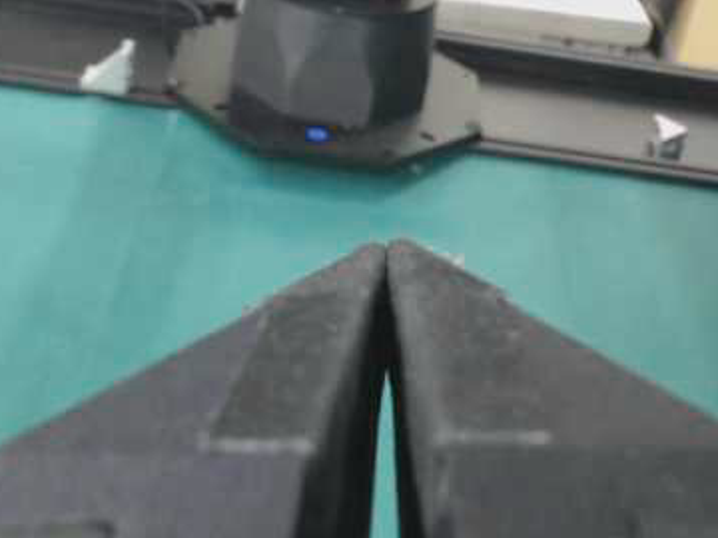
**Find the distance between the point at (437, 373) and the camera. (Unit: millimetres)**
108

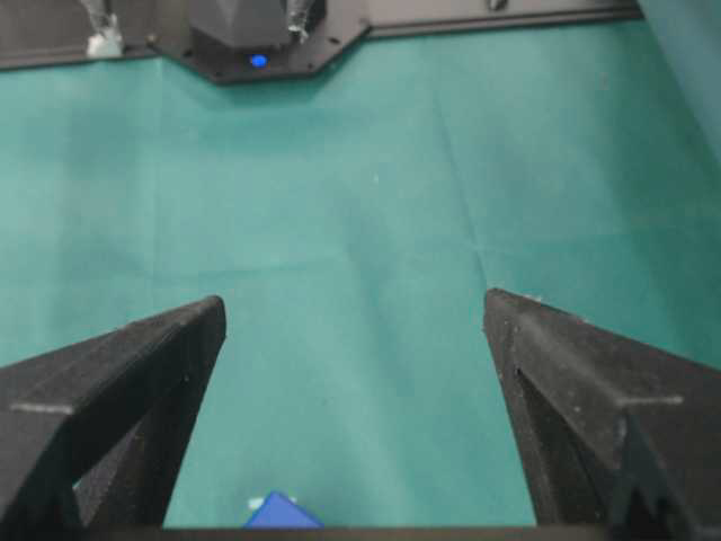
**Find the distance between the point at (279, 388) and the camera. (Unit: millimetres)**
473

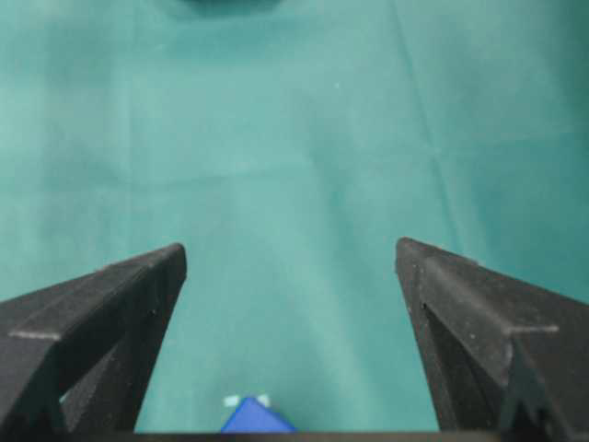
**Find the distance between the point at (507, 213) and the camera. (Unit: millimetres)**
447

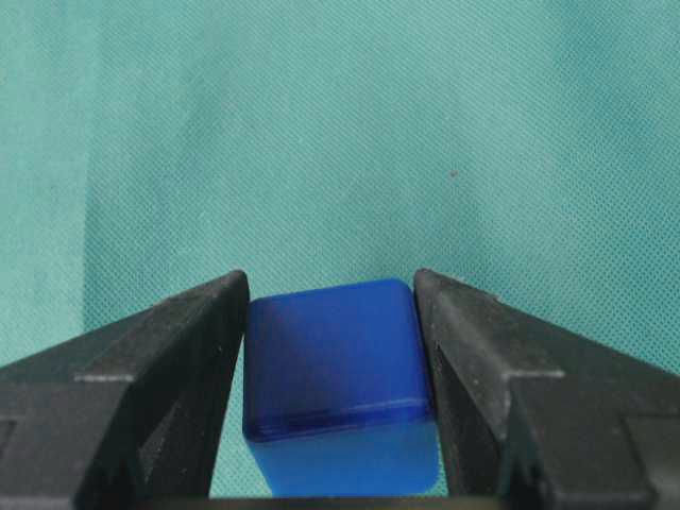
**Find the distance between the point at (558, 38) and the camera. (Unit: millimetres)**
229

